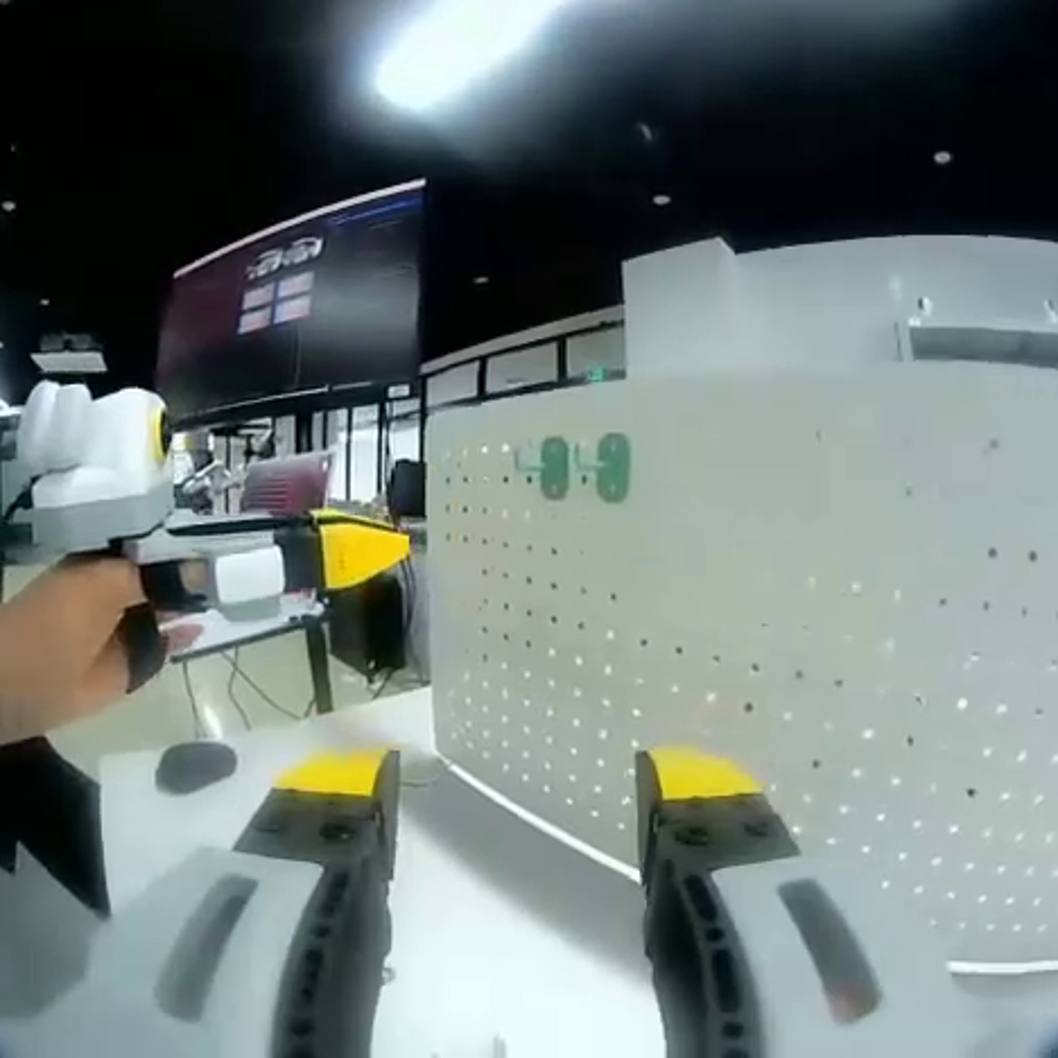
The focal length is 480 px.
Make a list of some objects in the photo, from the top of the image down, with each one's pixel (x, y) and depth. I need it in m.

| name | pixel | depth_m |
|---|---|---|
| large display screen | [328, 297] | 0.613 |
| white desk | [218, 631] | 0.572 |
| black computer mouse | [188, 767] | 0.372 |

